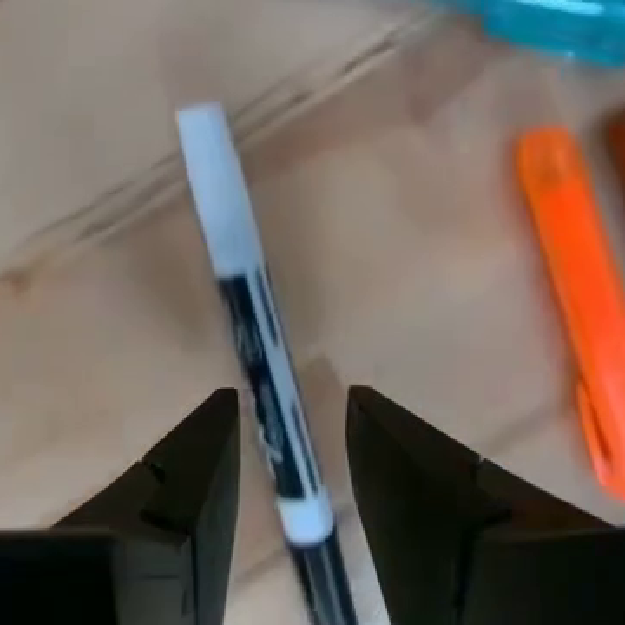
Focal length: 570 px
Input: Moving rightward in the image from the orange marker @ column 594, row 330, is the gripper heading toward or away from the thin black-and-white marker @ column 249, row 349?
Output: away from
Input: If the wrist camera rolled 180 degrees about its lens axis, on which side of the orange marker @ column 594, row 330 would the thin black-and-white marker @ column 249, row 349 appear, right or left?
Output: right
